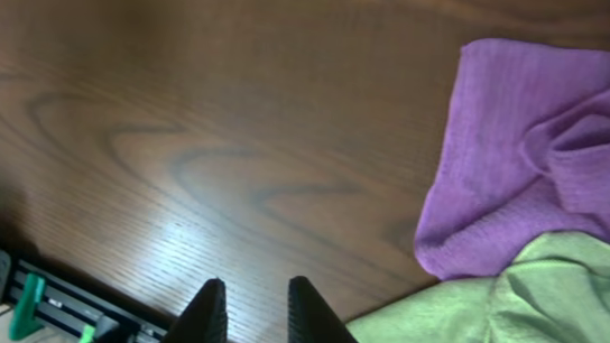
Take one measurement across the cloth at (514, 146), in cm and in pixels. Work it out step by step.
Real size ≈ 18.8 cm
Edges: (514, 42), (514, 257)
Apparent size = 257 - 42 = 215 px
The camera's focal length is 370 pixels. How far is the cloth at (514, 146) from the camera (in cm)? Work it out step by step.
Distance from the camera = focal length × real size / apparent size = 370 × 18.8 / 215 = 32.4 cm
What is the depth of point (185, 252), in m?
0.40
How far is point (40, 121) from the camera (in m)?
0.44
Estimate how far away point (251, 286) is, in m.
0.38
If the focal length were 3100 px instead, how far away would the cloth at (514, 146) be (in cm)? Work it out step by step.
Distance from the camera = focal length × real size / apparent size = 3100 × 18.8 / 215 = 271.1 cm
